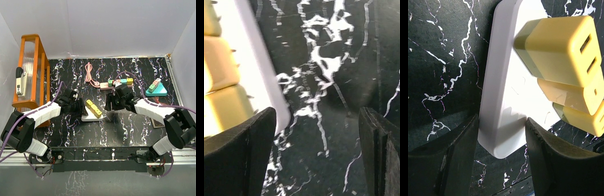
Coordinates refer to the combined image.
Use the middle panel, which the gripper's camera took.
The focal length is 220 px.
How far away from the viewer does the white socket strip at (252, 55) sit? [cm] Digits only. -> 19
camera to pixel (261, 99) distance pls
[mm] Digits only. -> 197
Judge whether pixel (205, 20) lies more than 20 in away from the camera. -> No
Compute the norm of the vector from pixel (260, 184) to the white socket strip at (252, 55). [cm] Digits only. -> 11
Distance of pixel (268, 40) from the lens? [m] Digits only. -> 0.21
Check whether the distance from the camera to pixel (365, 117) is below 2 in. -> No
